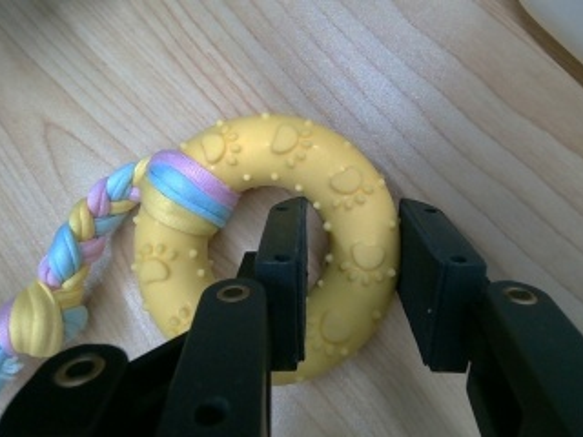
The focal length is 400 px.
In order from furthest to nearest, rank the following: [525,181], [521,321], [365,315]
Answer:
[525,181] > [365,315] > [521,321]

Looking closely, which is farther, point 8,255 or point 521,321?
point 8,255

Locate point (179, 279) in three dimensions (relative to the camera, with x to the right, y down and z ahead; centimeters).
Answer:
(-2.5, 1.4, 9.2)

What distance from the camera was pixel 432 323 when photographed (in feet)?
0.243

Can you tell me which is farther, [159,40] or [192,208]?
[159,40]

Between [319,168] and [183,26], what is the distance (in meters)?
0.082

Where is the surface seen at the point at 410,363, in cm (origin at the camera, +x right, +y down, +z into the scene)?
(3.3, 4.0, 10.6)

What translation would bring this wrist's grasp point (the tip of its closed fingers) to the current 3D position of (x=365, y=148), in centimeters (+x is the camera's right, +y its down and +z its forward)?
(0.5, -2.8, 0.7)

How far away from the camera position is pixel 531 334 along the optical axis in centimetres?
5.8

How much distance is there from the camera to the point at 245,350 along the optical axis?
5.8cm

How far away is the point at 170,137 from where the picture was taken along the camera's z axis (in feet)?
0.424

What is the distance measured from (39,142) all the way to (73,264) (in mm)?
49

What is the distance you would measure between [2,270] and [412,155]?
13.2cm

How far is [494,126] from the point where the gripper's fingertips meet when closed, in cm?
5.6

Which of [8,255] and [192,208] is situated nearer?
[192,208]

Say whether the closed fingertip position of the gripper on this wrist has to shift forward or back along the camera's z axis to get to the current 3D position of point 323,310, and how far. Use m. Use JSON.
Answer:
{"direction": "back", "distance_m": 0.024}

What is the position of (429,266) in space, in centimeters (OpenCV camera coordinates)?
(2.7, 0.9, 7.5)

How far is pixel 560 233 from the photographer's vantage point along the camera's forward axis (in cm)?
10.6

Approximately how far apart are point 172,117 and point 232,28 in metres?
0.036

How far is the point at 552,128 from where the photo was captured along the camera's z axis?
111 mm

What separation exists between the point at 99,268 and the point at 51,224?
2.2 centimetres

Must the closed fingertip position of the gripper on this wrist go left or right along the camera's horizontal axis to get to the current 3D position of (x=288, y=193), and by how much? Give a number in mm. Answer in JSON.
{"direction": "left", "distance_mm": 18}

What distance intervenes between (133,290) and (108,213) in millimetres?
24

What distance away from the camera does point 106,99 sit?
135mm

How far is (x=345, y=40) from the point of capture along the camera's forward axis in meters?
0.126

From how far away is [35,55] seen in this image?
14.2cm

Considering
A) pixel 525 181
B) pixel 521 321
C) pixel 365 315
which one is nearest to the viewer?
pixel 521 321
